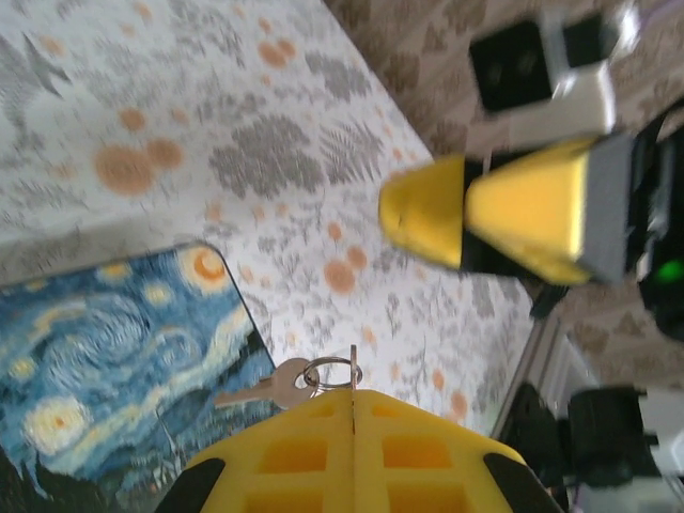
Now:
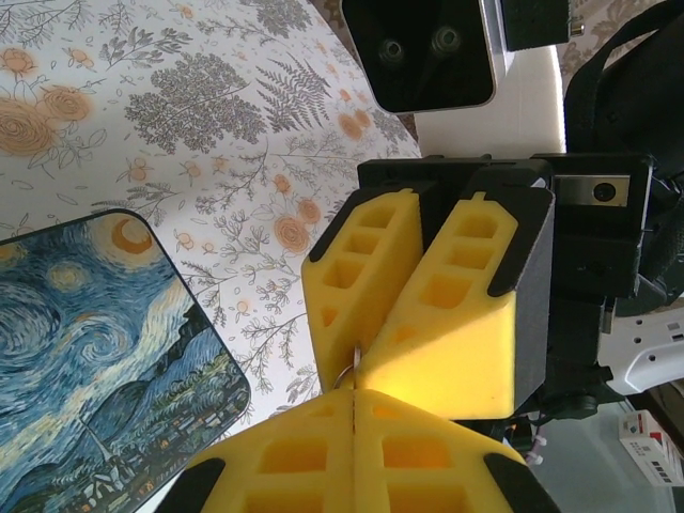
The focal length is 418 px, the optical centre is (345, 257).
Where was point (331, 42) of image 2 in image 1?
[388, 106]
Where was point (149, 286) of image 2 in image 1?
[219, 309]
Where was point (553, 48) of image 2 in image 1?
moved
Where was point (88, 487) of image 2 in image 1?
[156, 471]
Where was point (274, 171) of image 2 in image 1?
[328, 219]
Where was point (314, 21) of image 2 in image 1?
[374, 88]
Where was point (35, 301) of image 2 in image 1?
[133, 311]
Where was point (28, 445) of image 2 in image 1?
[117, 427]
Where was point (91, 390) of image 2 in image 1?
[166, 390]
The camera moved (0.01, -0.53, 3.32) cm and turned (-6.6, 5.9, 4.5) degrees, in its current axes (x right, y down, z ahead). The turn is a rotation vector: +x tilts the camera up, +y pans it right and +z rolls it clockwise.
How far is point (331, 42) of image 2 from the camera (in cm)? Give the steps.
In image 1: (388, 106)
Lens distortion: small
With the camera's turn undone = (388, 106) rotated by (6.6, -5.9, -4.5) degrees = (331, 48)
Shift in y = 48 - 42 = 6 px, too small to triangulate
Depth ~ 60.7 cm
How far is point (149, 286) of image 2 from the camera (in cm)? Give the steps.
In image 1: (219, 309)
Lens distortion: small
With the camera's turn undone = (219, 309) rotated by (6.6, -5.9, -4.5) degrees = (175, 273)
Shift in x = 175 - 149 = 26 px
Pixels from centre = 175 - 345 = -170 px
Depth = (focal length * move right - pixels from centre * move ahead) / shift = (418 * 0.01 - (-170) * 3.32) / 26 = (4.18 - (-564.4)) / 26 = 568.58 / 26 = 21.9 cm
